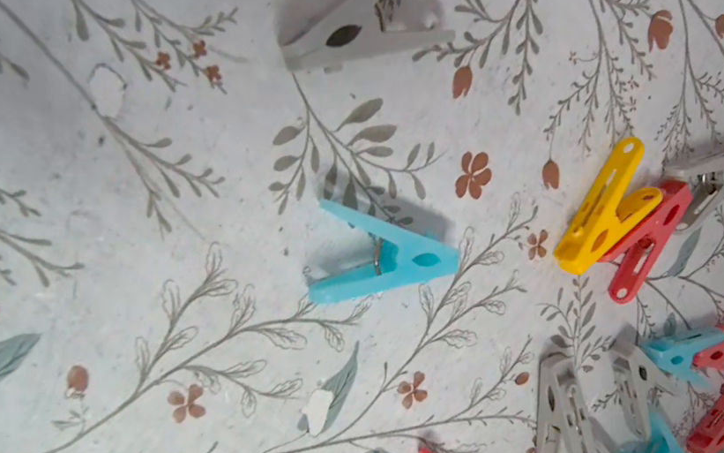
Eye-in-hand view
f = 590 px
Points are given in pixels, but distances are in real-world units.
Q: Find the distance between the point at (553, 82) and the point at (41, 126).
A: About 0.172 meters.
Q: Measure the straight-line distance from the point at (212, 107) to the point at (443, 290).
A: About 0.103 meters.
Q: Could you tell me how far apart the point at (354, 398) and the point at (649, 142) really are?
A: About 0.166 meters.
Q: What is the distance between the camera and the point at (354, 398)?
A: About 0.211 meters.
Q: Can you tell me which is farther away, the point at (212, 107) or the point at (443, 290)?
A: The point at (443, 290).
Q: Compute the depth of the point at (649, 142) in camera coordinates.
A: About 0.262 meters.
